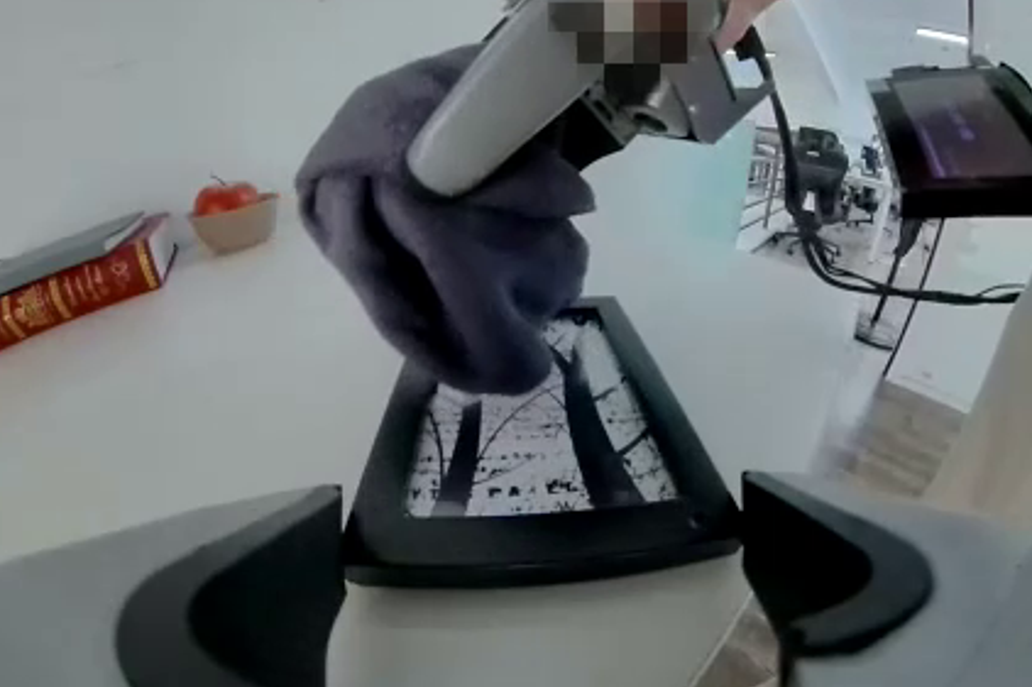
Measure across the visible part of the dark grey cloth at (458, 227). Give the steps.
Physical size ≈ 9.1 cm
Edges: (364, 303), (554, 150)
Size in the image = √((554 − 364)² + (303 − 150)²) = 244 px
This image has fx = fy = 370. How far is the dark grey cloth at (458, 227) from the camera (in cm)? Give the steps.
Distance from the camera = focal length × physical size ÷ size in the image = 370 × 9.1 ÷ 244 = 13.8 cm
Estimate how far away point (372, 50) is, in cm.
46.9
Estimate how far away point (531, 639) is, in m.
0.077
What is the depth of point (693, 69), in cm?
14.1
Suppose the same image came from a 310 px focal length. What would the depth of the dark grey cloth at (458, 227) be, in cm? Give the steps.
Distance from the camera = focal length × physical size ÷ size in the image = 310 × 9.1 ÷ 244 = 11.6 cm
